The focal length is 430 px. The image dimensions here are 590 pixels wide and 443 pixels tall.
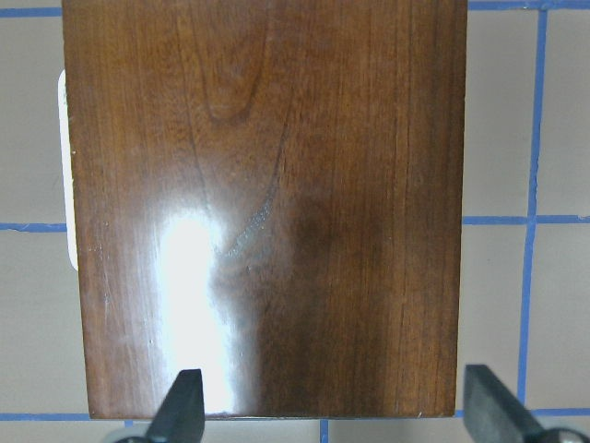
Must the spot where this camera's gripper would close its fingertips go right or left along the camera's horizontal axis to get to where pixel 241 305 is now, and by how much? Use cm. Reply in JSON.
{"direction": "left", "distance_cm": 5.1}

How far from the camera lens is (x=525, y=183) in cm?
49.8

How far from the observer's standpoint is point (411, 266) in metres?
0.290

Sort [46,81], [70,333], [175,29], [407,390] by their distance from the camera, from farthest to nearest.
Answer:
[70,333]
[46,81]
[407,390]
[175,29]

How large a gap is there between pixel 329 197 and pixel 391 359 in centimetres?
12.1

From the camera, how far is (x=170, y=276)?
29.1 centimetres

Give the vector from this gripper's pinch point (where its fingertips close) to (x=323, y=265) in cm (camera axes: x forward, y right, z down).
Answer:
(13.0, 0.5, -2.9)

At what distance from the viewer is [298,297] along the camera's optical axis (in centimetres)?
29.3

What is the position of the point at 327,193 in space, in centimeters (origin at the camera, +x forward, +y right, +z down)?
(28.5, 2.0, -2.0)

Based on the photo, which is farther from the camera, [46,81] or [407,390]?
[46,81]

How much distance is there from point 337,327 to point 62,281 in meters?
0.375

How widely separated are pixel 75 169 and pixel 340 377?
0.749ft

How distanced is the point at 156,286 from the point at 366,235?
14.7 centimetres

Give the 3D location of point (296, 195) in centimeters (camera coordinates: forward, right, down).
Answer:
(28.5, -0.1, -1.9)

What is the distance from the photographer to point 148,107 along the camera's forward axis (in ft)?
0.915

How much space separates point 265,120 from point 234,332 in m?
0.145

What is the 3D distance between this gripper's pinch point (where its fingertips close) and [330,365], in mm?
144

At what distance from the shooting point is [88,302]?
292mm

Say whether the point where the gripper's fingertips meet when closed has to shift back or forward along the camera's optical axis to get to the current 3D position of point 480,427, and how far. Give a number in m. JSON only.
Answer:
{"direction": "back", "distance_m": 0.028}

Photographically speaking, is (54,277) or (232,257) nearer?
(232,257)

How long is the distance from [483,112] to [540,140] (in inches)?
2.96

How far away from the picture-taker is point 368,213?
0.286 meters

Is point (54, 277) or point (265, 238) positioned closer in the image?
point (265, 238)

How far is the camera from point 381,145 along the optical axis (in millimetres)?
282

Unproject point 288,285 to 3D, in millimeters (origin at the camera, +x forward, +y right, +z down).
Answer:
(292, -6, 43)

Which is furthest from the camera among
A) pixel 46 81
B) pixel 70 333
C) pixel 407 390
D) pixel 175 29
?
pixel 70 333

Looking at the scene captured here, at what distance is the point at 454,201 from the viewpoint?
28.5 cm
